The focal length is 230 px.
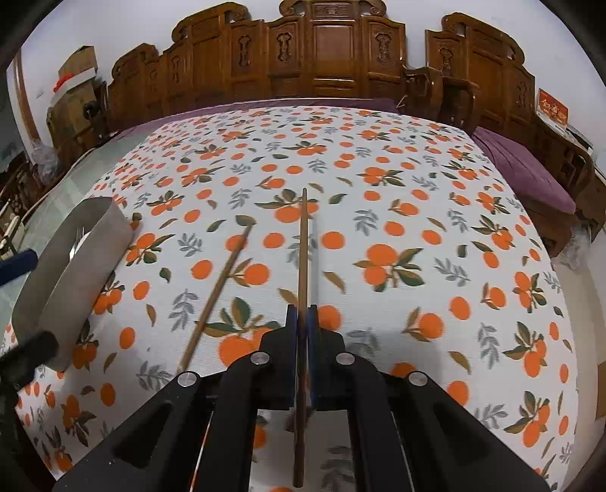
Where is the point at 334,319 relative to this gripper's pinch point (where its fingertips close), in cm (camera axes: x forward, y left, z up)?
(3.0, -2.2, -0.9)

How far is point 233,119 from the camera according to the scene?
46.9 cm

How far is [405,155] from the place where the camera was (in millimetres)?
307

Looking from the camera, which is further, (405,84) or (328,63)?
(328,63)

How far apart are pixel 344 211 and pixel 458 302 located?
5.47 inches

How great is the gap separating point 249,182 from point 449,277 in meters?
0.242

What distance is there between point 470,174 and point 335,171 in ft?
0.738

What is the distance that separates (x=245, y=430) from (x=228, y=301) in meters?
0.132

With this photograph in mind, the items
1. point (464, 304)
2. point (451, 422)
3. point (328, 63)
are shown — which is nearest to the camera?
point (451, 422)

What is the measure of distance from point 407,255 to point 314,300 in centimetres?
9.2

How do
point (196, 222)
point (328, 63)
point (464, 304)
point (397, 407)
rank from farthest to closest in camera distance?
point (328, 63) → point (196, 222) → point (464, 304) → point (397, 407)

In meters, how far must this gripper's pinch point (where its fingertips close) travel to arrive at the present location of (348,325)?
0.043

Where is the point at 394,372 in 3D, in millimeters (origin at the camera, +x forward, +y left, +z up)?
(131, -61, -77)

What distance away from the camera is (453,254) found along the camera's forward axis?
18.7 cm

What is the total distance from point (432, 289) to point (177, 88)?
161.4 centimetres

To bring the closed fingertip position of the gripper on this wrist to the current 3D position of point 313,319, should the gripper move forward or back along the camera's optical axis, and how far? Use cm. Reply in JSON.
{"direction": "back", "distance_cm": 2.1}

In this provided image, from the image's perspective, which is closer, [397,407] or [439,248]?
[397,407]

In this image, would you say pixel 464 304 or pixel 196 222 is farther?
pixel 196 222

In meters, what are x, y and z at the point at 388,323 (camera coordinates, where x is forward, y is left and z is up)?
(0.153, -0.062, -0.049)

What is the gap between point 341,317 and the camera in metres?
0.160

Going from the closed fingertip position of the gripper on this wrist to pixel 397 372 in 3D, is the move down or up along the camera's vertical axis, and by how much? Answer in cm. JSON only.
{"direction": "down", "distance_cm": 4.0}

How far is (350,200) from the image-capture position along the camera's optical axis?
240 millimetres

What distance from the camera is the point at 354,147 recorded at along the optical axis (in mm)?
323

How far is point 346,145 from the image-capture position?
327mm

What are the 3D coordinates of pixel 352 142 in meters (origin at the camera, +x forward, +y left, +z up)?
(0.333, -0.081, 0.178)

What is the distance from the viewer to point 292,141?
346mm

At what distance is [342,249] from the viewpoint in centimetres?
19.9
